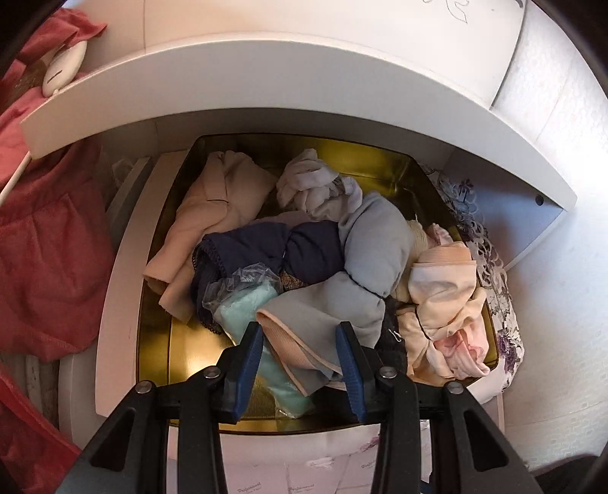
In this image, is the white shelf located at (288, 87) over 40 millimetres away from the camera? Yes.
In this image, is the white drawer located at (125, 243) over 500 millimetres away from the camera? No.
In this image, is the spot at pixel (193, 212) over 86 millimetres away from the camera? Yes.
In this image, is the spot at pixel (454, 341) over 200 millimetres away from the camera? No.
In this image, is the spot at pixel (298, 243) over 60 millimetres away from the camera? Yes.
